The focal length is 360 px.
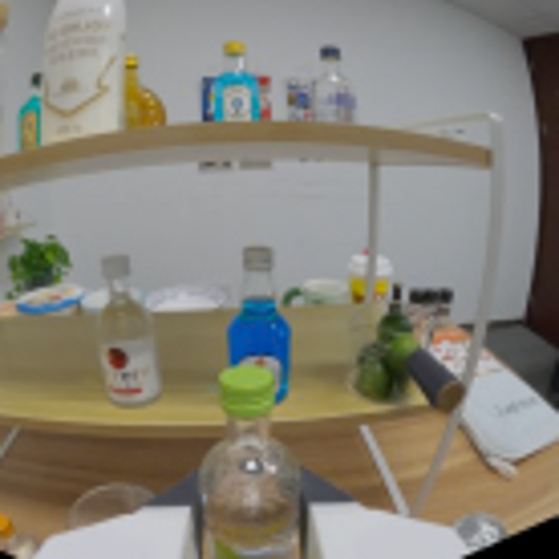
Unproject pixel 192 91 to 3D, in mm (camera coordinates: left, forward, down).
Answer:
(454, 1738, -1065)

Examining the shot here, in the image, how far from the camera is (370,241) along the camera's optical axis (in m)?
0.386

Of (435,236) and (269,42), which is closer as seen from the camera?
(269,42)

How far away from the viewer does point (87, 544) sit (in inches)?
2.34

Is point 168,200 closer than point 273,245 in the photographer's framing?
Yes

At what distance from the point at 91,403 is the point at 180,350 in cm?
9.7

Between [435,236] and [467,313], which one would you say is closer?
[435,236]

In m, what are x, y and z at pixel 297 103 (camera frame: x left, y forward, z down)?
(-0.126, 1.839, -1.003)

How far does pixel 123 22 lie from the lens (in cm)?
15.7

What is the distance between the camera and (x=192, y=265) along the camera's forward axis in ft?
6.620

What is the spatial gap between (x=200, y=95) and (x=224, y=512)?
6.677 ft

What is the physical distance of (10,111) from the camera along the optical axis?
3.978 feet

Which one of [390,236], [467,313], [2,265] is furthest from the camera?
[467,313]

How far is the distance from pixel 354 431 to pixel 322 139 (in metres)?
0.369

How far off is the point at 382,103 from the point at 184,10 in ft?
4.301

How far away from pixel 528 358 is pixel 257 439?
2656 mm

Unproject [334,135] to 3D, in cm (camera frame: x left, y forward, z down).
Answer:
(-2.8, 16.3, -7.1)

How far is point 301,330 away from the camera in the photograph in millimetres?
339

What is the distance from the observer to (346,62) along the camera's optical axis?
5.918 feet

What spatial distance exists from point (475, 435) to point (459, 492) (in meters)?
0.089

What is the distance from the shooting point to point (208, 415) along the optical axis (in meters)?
0.209

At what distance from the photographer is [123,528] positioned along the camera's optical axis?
7.2 cm

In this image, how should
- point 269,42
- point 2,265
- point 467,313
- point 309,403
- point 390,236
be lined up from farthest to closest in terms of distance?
point 467,313
point 390,236
point 269,42
point 2,265
point 309,403
